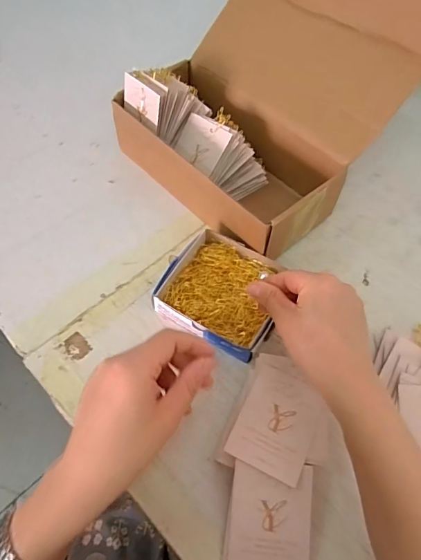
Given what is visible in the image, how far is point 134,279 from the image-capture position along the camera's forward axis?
43.7cm

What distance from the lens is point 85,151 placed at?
0.533 metres

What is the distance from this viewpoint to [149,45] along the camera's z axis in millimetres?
688

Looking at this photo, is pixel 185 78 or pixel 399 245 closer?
pixel 399 245

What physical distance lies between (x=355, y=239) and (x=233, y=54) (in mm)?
260

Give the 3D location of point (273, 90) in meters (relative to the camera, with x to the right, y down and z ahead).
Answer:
(0.072, -0.214, 0.472)

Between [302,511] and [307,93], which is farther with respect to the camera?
[307,93]

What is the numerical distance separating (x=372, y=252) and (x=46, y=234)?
0.366 m

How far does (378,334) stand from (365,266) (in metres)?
0.084

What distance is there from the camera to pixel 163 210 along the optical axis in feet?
1.606

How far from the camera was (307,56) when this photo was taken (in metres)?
0.460

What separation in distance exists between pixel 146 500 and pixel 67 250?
26.4 cm

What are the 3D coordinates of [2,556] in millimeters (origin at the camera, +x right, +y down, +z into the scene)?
(-128, 171, 257)

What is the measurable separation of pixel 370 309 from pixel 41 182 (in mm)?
403

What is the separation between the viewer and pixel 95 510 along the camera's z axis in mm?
256

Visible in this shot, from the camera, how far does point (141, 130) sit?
45.8 centimetres

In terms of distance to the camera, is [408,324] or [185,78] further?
[185,78]

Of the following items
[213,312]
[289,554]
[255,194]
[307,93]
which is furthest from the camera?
[255,194]

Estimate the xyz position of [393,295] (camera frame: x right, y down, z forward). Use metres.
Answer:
(0.194, 0.017, 0.442)

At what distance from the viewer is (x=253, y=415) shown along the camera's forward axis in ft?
1.114

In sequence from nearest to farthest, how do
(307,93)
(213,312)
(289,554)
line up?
(289,554) → (213,312) → (307,93)

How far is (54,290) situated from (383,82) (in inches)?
15.58

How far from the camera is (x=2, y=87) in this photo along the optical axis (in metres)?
0.598
